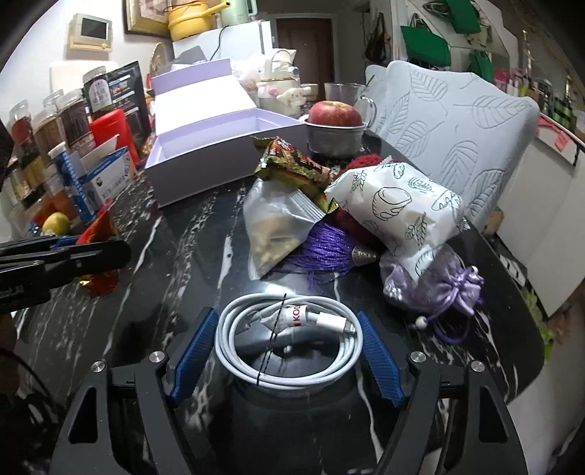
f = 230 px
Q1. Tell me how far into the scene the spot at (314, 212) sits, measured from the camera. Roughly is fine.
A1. 139 millimeters

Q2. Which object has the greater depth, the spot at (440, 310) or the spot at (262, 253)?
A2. The spot at (262, 253)

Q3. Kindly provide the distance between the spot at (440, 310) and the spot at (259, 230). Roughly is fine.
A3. 135 millimeters

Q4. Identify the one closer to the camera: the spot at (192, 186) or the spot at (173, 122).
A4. The spot at (192, 186)

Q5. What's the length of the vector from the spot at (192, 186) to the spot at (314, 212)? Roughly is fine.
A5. 189 millimeters

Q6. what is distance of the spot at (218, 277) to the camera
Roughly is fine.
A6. 168 millimeters

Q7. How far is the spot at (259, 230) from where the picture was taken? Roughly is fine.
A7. 165 millimeters

